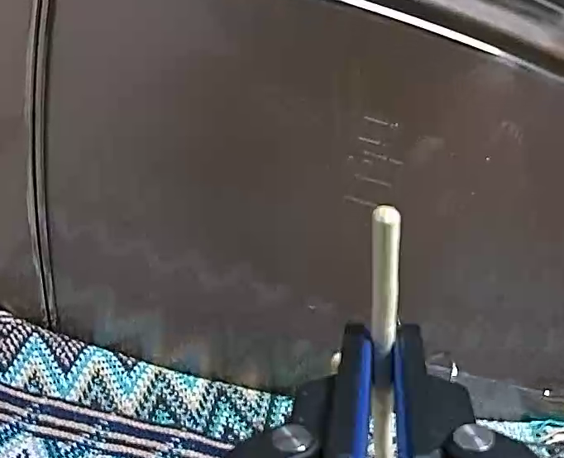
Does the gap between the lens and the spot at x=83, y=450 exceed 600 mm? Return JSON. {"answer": false}
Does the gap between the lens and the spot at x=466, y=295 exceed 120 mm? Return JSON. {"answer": true}
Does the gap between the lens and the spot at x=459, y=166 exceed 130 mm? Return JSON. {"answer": true}
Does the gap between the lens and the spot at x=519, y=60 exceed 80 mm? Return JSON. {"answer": true}
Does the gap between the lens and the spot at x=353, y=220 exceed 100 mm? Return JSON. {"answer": true}
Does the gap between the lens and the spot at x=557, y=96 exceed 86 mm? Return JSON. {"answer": true}
